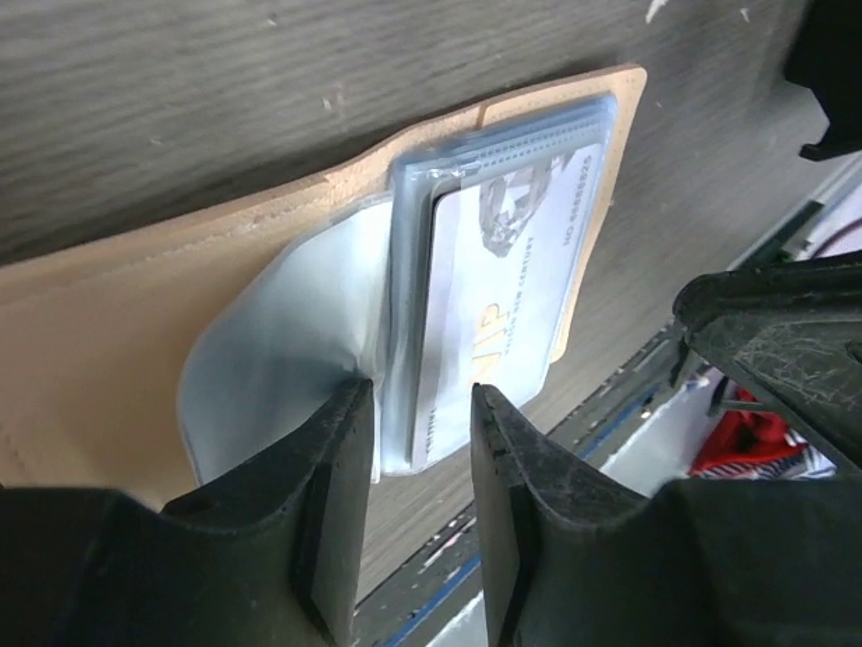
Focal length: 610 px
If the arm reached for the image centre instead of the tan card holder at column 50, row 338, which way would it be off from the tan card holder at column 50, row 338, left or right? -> right
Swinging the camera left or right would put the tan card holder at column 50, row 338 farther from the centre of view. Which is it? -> right
